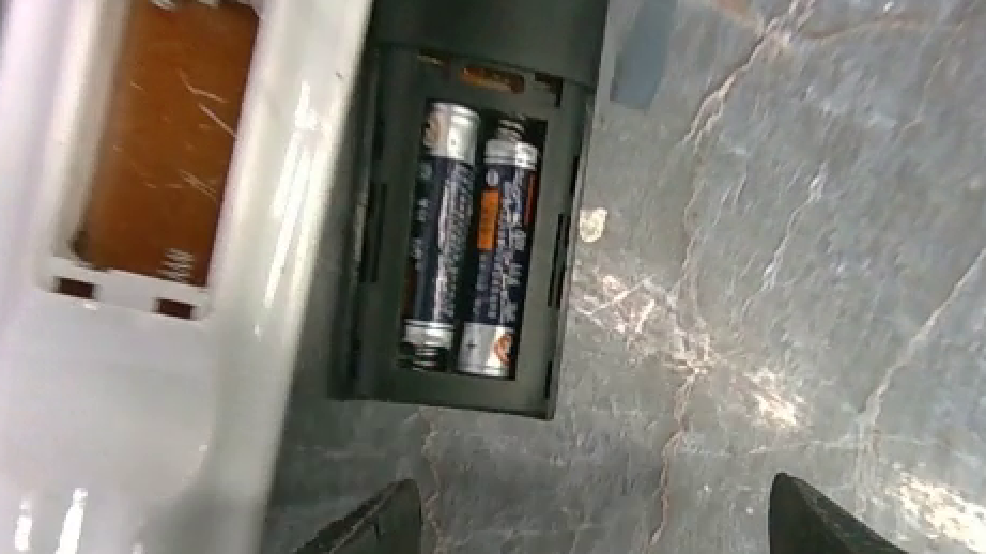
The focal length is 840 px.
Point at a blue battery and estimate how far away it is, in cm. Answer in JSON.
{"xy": [510, 159], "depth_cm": 14.7}
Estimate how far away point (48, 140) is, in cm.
12.0
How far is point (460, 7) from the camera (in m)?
0.140
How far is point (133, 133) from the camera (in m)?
0.132
